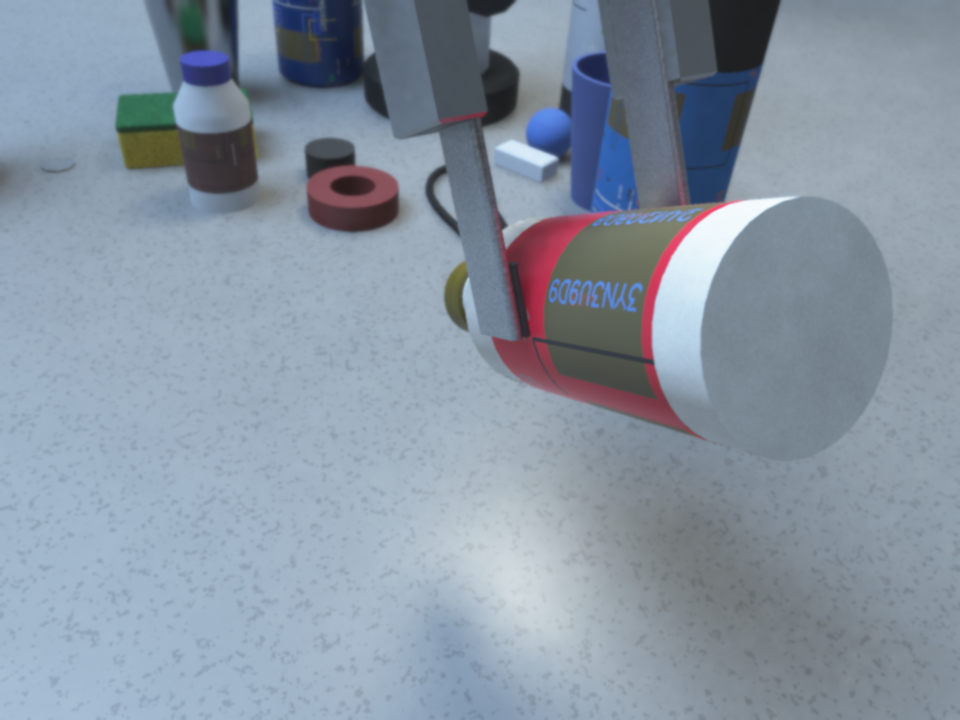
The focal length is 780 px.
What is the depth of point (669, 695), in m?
0.291
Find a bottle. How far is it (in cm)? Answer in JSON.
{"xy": [215, 135], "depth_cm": 51.4}
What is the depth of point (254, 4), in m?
0.944
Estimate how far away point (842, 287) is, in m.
0.171
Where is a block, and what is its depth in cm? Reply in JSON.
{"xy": [526, 161], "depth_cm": 61.3}
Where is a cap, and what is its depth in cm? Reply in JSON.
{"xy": [328, 154], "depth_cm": 58.3}
